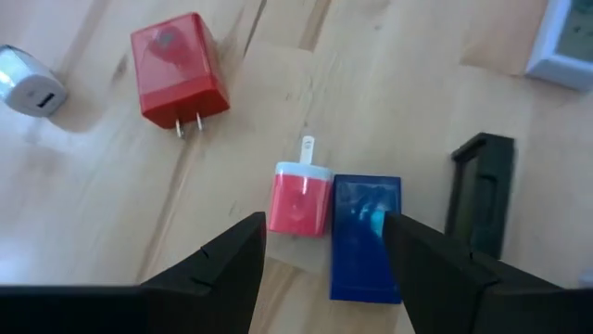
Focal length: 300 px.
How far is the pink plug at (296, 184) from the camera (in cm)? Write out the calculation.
Real size ≈ 2.8 cm
Edge pixels: (273, 182), (330, 188)
Size in pixels = √((330 − 273)² + (188 − 182)²) = 57 px
Depth = focal length × real size ÷ size in pixels = 300 × 2.8 ÷ 57 = 14.7 cm
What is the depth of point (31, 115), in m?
0.195
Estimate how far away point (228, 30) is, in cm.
20.2
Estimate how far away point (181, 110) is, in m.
0.171
